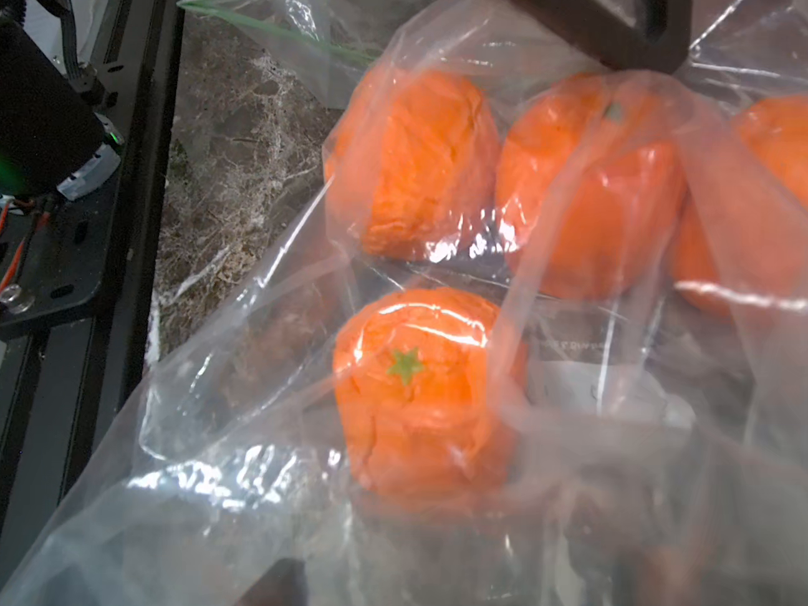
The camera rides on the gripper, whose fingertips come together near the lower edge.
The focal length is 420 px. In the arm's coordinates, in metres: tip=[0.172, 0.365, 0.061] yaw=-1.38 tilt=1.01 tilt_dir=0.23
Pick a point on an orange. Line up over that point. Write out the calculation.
Orange: at (596, 118)
Going straight down, the gripper lands at: (471, 587)
Error right in the picture ≈ 0.044 m
Error up in the picture ≈ 0.123 m
Picture right, in the arm's axes = (cos(yaw), sin(yaw)) = (cos(-1.38), sin(-1.38)) = (0.190, -0.982)
Picture up, in the arm's axes = (-sin(yaw), cos(yaw)) = (0.982, 0.190)
Move = error right × picture right + error up × picture up = 0.044 × (0.190, -0.982) + 0.123 × (0.982, 0.190) = (0.129, -0.020) m
Target = tip + move = (0.172, 0.365) + (0.129, -0.020) = (0.301, 0.345) m
Length of the move = √(0.129² + (-0.020)²) = 0.131 m
Lined up already (within 0.02 m)? 0.131 ≥ 0.02, so no
